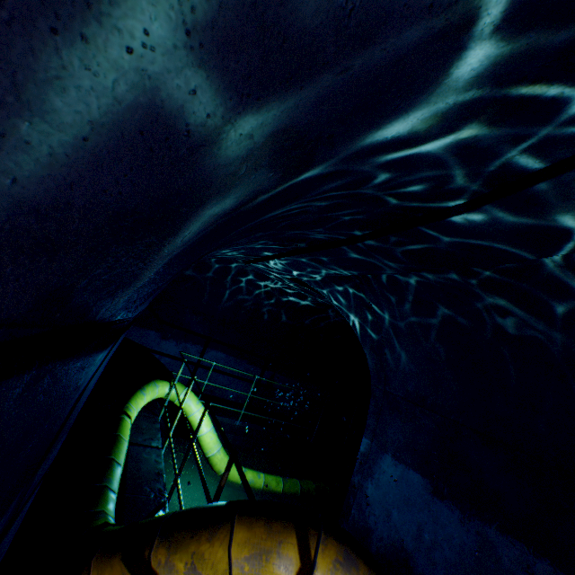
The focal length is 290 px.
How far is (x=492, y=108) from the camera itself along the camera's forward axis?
3.84 ft

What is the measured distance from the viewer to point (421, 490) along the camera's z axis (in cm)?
420

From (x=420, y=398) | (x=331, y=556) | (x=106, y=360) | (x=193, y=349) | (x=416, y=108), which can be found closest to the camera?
(x=416, y=108)

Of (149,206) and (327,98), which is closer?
(149,206)

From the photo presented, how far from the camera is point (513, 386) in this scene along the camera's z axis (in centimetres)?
342

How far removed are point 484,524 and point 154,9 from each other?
16.8ft

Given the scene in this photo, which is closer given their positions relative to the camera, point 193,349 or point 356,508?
point 356,508

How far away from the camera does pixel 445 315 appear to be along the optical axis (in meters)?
3.91

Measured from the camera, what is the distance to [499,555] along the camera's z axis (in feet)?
10.6

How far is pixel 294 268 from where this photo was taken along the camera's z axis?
5.58 meters

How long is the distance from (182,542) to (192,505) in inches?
179

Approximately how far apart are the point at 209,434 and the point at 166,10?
22.9 feet

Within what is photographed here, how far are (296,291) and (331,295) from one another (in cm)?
217

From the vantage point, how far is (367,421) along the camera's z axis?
5441mm

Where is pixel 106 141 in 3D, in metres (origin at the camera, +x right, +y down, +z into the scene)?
(-0.31, -0.25, 0.50)

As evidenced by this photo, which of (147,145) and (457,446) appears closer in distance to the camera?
(147,145)

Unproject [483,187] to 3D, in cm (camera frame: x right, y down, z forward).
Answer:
(132, -67, 193)

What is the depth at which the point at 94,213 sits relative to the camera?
574 millimetres

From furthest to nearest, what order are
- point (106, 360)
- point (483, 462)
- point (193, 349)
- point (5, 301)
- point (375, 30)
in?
point (193, 349), point (483, 462), point (106, 360), point (375, 30), point (5, 301)

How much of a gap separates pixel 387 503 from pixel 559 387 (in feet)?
10.2

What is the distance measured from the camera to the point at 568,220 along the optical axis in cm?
181

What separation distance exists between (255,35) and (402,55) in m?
0.46

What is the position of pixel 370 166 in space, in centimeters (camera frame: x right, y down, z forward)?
(44, -63, 151)
